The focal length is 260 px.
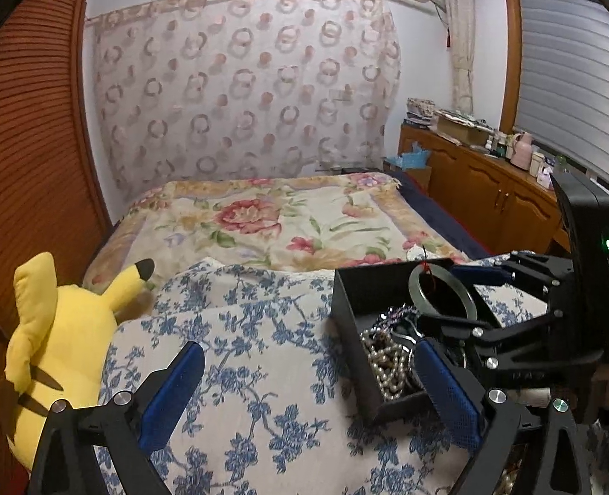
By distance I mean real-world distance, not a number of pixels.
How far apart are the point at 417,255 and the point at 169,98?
1.822 metres

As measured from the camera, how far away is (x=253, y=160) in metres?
1.892

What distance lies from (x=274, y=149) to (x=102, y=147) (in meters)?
1.368

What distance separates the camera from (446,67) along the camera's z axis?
1668 millimetres

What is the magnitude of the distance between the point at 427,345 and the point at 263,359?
0.158 metres

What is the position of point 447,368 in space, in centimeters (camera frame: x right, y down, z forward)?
(5.3, 4.4, 8.0)

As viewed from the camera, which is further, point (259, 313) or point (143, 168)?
point (143, 168)

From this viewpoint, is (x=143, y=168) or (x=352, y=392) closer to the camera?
(x=352, y=392)

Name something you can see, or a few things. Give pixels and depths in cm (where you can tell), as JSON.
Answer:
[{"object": "floral bedspread", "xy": [276, 221], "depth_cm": 97.8}, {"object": "patterned curtain", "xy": [242, 89], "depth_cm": 157.5}, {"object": "blue floral cloth", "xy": [247, 362], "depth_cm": 21.1}, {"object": "pearl strand", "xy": [385, 362]}, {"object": "yellow plush toy", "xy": [55, 336]}]

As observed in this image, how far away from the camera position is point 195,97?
4.956ft

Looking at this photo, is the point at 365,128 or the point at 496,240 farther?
the point at 365,128

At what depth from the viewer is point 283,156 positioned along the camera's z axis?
1.939m

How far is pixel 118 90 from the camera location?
1265 mm

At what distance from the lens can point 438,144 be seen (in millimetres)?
1616

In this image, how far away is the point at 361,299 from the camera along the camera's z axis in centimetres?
24.5

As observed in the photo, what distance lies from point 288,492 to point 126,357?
0.642ft

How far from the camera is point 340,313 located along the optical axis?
22.2 centimetres

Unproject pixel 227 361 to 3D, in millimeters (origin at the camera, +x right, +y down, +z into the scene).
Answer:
(-69, 100, 211)
